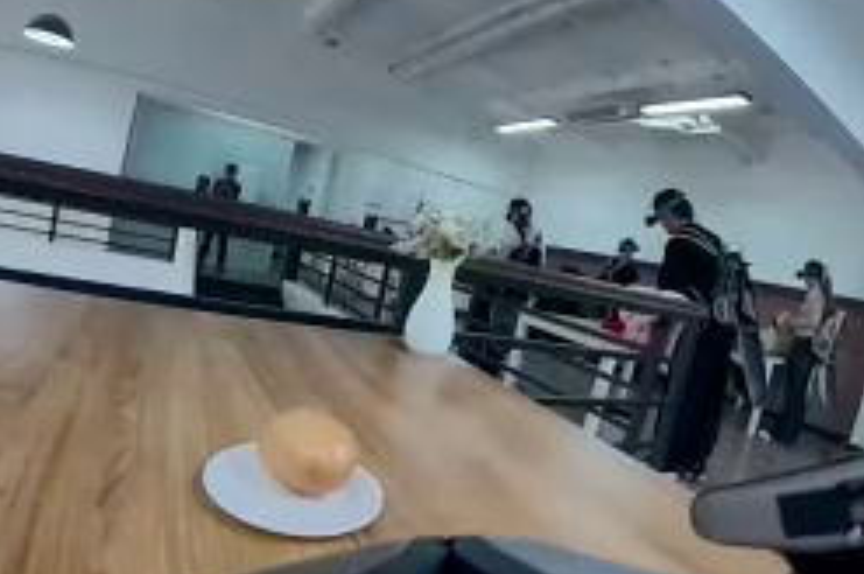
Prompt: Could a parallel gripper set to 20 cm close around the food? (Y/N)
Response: Y

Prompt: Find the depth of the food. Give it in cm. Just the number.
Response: 40.7

